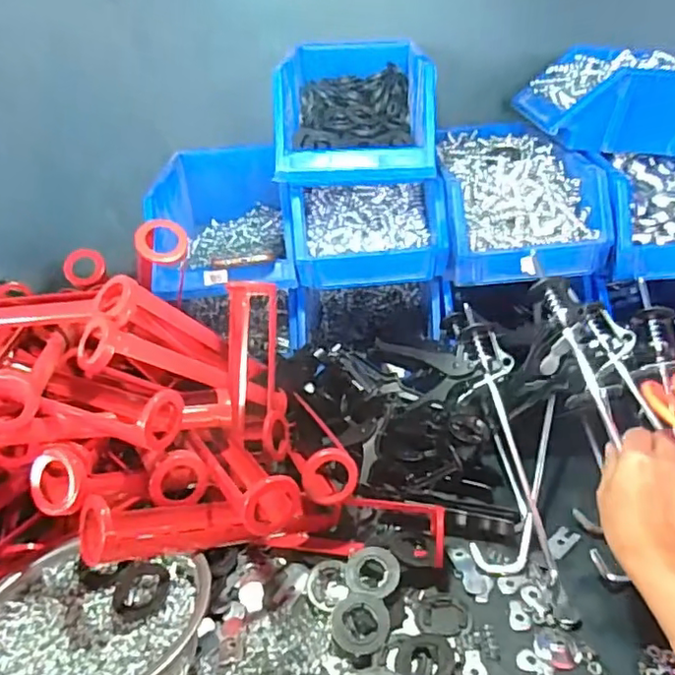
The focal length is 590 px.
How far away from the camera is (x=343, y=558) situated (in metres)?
0.563

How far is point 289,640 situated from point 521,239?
548 millimetres

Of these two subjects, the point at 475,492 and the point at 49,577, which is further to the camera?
the point at 475,492

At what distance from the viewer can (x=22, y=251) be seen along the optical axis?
45.65 inches

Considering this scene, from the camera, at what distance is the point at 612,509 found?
0.473 metres

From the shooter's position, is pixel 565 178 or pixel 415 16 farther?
pixel 415 16

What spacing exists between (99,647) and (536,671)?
1.136ft

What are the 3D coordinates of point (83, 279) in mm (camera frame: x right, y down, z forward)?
(-358, -81, 832)

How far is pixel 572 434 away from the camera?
2.214 ft

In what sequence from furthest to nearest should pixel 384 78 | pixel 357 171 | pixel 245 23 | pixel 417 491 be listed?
pixel 245 23 → pixel 384 78 → pixel 357 171 → pixel 417 491

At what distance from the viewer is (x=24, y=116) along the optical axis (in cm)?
105.3

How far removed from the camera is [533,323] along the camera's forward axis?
644 millimetres

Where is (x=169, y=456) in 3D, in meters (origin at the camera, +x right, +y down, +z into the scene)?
(-0.158, 0.111, 0.557)

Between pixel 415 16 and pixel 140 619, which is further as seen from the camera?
pixel 415 16

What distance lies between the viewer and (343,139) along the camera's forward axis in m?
0.823

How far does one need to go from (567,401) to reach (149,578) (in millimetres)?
475

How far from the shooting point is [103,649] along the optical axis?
1.542 ft

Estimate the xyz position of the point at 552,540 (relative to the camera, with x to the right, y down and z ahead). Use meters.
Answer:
(0.211, 0.200, 0.588)

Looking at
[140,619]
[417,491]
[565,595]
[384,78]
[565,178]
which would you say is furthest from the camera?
[384,78]

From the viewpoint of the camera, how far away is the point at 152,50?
1.016 m

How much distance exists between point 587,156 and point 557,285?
28.7cm

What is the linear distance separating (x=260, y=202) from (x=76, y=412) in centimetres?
62.2

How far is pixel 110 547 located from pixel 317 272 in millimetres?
435
